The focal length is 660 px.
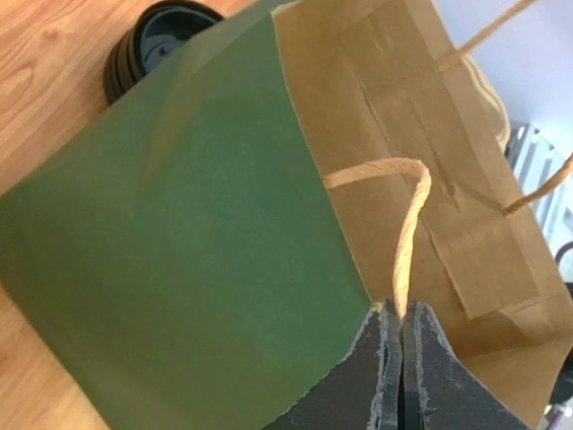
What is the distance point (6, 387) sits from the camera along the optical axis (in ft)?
1.34

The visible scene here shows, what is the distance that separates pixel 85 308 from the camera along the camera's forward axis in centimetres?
36.1

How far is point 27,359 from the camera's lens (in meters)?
0.42

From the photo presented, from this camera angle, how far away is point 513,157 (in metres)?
0.73

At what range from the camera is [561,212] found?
742 millimetres

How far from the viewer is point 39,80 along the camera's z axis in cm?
47.6

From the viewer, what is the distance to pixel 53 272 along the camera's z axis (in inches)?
14.38

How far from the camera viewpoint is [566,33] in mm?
658

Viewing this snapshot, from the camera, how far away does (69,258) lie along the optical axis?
34.6 centimetres
